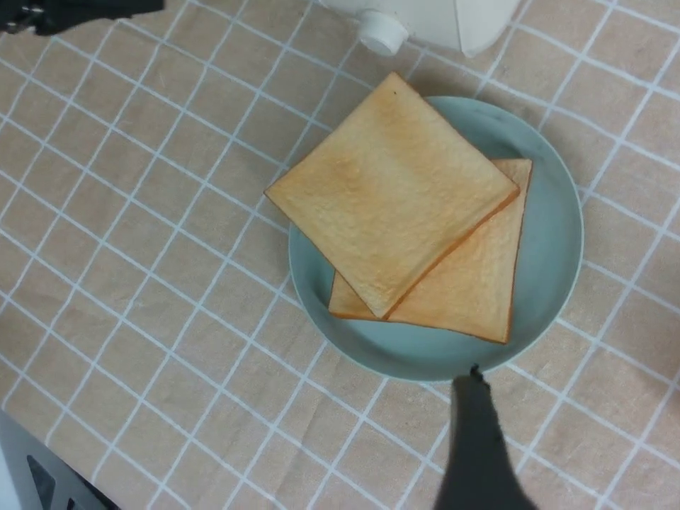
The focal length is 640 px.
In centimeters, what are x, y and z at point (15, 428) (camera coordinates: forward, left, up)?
(51.1, 25.6, -13.7)

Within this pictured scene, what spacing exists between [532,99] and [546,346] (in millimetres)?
162

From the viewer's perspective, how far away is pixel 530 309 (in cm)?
39.5

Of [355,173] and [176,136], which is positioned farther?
[176,136]

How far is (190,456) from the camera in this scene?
1.463 feet

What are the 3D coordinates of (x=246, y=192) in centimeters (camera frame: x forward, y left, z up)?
(47.3, 6.9, 4.6)

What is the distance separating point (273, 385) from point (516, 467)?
6.51 inches

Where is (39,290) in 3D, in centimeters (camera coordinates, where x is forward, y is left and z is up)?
(50.8, 23.5, -2.8)

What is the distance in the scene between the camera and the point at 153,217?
49.1 cm

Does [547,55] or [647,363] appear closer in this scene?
[647,363]

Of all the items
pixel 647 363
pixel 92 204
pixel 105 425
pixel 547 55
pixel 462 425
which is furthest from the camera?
pixel 92 204

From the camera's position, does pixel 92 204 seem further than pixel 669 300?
Yes

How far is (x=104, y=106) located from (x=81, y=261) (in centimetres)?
12.7

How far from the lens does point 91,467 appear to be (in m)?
0.466

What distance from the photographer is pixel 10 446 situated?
512mm

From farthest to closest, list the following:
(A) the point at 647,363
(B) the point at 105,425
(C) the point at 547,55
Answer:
(B) the point at 105,425
(C) the point at 547,55
(A) the point at 647,363

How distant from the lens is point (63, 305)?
499mm

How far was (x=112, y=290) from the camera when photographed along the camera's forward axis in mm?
489

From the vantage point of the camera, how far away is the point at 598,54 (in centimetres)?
42.1

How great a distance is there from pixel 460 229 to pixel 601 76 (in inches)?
5.62

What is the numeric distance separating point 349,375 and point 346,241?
0.302ft

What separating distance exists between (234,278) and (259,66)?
0.534ft

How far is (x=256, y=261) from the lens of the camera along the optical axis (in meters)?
0.460
